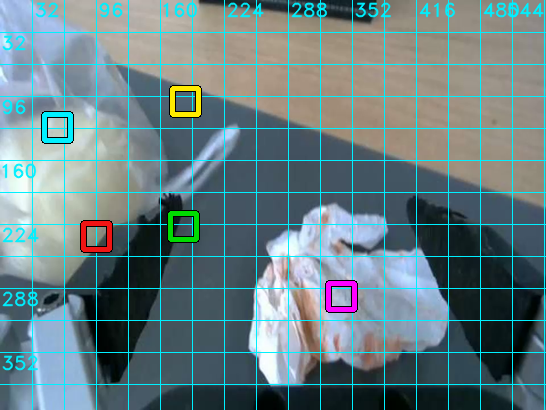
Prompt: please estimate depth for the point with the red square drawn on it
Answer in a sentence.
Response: The camera sees the point with the red square drawn on it at a depth of 0.138 meters.

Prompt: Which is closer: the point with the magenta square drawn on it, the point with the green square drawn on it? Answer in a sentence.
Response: Between the point with the magenta square drawn on it and the point with the green square drawn on it, the one that comes first in depth is the point with the magenta square drawn on it.

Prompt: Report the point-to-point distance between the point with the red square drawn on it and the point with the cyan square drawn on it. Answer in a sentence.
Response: The real-world distance between the point with the red square drawn on it and the point with the cyan square drawn on it is approximately 0.043 meters.

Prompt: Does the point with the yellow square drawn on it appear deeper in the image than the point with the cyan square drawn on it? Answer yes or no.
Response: yes

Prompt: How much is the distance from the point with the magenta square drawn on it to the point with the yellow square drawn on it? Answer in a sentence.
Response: Taking depth into account, the point with the magenta square drawn on it and the point with the yellow square drawn on it are 0.164 meters apart.

